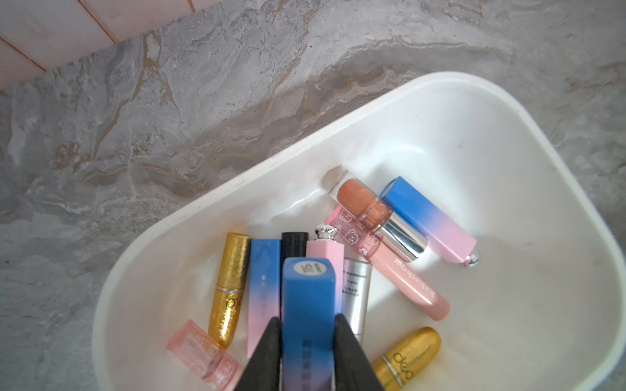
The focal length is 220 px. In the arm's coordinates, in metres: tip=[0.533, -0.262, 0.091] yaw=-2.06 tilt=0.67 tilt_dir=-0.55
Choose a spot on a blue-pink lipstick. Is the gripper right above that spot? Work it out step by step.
Blue-pink lipstick: at (306, 287)
Where the gripper would land: (307, 323)
Offset right in the picture ≈ -0.002 m
Offset up in the picture ≈ 0.018 m
Picture right, in the arm's axes = (cos(yaw), sin(yaw)) = (cos(-2.06), sin(-2.06)) = (-0.470, -0.883)
Picture up, in the arm's axes = (-sin(yaw), cos(yaw)) = (0.883, -0.470)
Move = offset right × picture right + offset up × picture up = -0.002 × (-0.470, -0.883) + 0.018 × (0.883, -0.470) = (0.017, -0.007) m
Goal = tip + move = (0.533, -0.262) + (0.017, -0.007) = (0.550, -0.269) m
Length of the move = √(0.017² + (-0.007)²) = 0.018 m
Lined up (within 0.02 m)? 0.018 < 0.02, so yes
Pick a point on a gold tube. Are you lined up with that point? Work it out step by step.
Gold tube: at (230, 287)
Where the gripper would land: (307, 323)
Offset right in the picture ≈ -0.049 m
Offset up in the picture ≈ 0.005 m
Picture right, in the arm's axes = (cos(yaw), sin(yaw)) = (cos(-2.06), sin(-2.06)) = (-0.470, -0.883)
Picture up, in the arm's axes = (-sin(yaw), cos(yaw)) = (0.883, -0.470)
Move = offset right × picture right + offset up × picture up = -0.049 × (-0.470, -0.883) + 0.005 × (0.883, -0.470) = (0.027, 0.041) m
Goal = tip + move = (0.533, -0.262) + (0.027, 0.041) = (0.560, -0.221) m
Length of the move = √(0.027² + 0.041²) = 0.049 m
Lined up (within 0.02 m)? 0.049 ≥ 0.02, so no
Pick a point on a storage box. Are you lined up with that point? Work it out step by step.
Storage box: at (474, 162)
Where the gripper would land: (307, 323)
Offset right in the picture ≈ 0.118 m
Offset up in the picture ≈ 0.084 m
Picture right, in the arm's axes = (cos(yaw), sin(yaw)) = (cos(-2.06), sin(-2.06)) = (-0.470, -0.883)
Picture up, in the arm's axes = (-sin(yaw), cos(yaw)) = (0.883, -0.470)
Move = offset right × picture right + offset up × picture up = 0.118 × (-0.470, -0.883) + 0.084 × (0.883, -0.470) = (0.019, -0.144) m
Goal = tip + move = (0.533, -0.262) + (0.019, -0.144) = (0.552, -0.406) m
Length of the move = √(0.019² + (-0.144)²) = 0.145 m
Lined up (within 0.02 m)? 0.145 ≥ 0.02, so no
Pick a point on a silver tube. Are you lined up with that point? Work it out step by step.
Silver tube: at (357, 297)
Where the gripper would land: (307, 323)
Offset right in the picture ≈ 0.037 m
Offset up in the picture ≈ -0.001 m
Picture right, in the arm's axes = (cos(yaw), sin(yaw)) = (cos(-2.06), sin(-2.06)) = (-0.470, -0.883)
Picture up, in the arm's axes = (-sin(yaw), cos(yaw)) = (0.883, -0.470)
Move = offset right × picture right + offset up × picture up = 0.037 × (-0.470, -0.883) + (-0.001) × (0.883, -0.470) = (-0.018, -0.032) m
Goal = tip + move = (0.533, -0.262) + (-0.018, -0.032) = (0.515, -0.294) m
Length of the move = √((-0.018)² + (-0.032)²) = 0.037 m
Lined up (within 0.02 m)? 0.037 ≥ 0.02, so no
